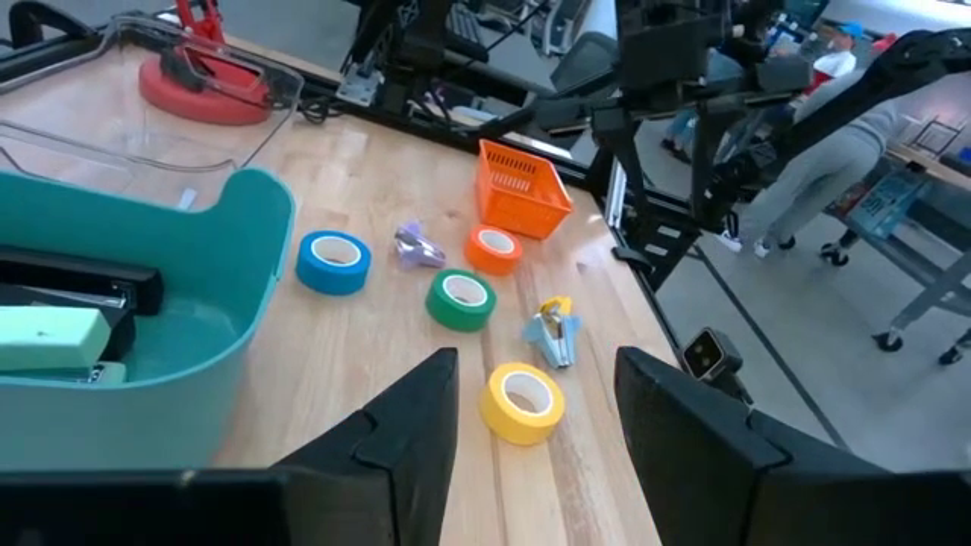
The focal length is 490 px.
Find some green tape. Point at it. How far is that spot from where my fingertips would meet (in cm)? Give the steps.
Where the fingertips would meet: pixel (534, 363), depth ≈ 11.0 cm
Green tape: pixel (460, 302), depth ≈ 43.3 cm
Forward = object depth − fingertip depth = 43.3 − 11.0 = 32.3 cm
Right of the fingertips ≈ -3.6 cm
Down from the fingertips ≈ 0.3 cm
Straight-line distance = √(forward² + right² + down²) = √(32.3² + (-3.6)² + 0.3²) = 32.5 cm
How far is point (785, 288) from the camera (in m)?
3.207
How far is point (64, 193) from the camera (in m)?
0.299
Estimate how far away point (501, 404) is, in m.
0.359
